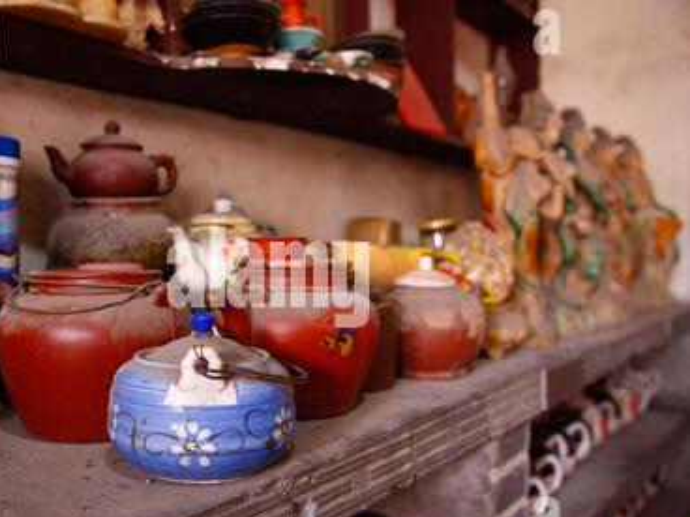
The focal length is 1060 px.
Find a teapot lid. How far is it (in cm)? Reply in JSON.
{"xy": [207, 341], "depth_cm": 94.2}
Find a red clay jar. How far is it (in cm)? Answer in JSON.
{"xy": [77, 343], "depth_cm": 98.6}
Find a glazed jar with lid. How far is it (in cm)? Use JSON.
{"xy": [203, 407], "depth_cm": 87.7}
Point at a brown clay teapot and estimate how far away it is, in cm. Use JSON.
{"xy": [113, 167], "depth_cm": 119.9}
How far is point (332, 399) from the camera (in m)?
1.11
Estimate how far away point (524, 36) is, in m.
2.65
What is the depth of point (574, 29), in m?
2.93
